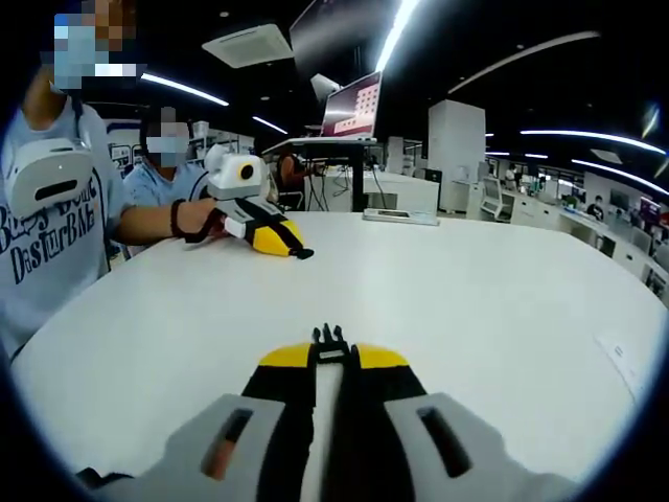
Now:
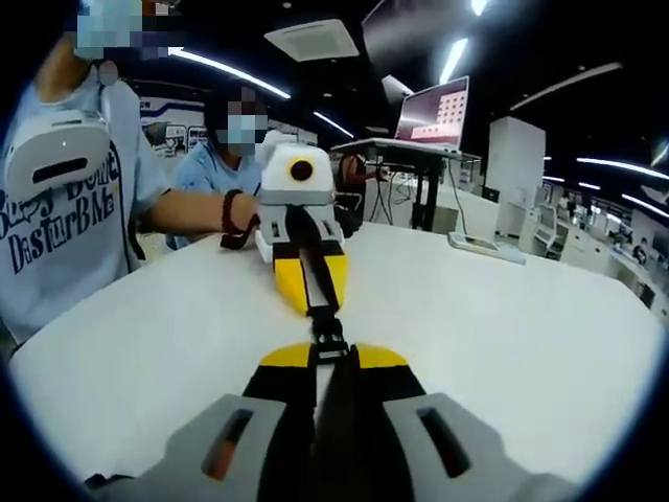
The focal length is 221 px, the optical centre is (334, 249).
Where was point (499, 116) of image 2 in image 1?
[436, 100]
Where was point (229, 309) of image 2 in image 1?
[181, 279]
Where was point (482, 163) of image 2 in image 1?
[423, 147]
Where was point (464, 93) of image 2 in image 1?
[377, 86]
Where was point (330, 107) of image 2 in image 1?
[268, 110]
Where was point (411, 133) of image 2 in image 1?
[333, 128]
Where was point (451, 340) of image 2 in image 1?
[337, 277]
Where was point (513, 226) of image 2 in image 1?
[459, 202]
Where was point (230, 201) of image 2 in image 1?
[176, 209]
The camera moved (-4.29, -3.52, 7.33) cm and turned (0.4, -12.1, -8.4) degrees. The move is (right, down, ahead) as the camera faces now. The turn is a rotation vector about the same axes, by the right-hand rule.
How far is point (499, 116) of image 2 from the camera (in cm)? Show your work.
Same point in image 1: (436, 100)
Lens distortion: too large to triangulate
Depth: about 296.4 cm
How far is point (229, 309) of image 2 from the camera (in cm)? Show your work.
Same point in image 1: (181, 279)
Lens distortion: too large to triangulate
Depth: about 16.0 cm
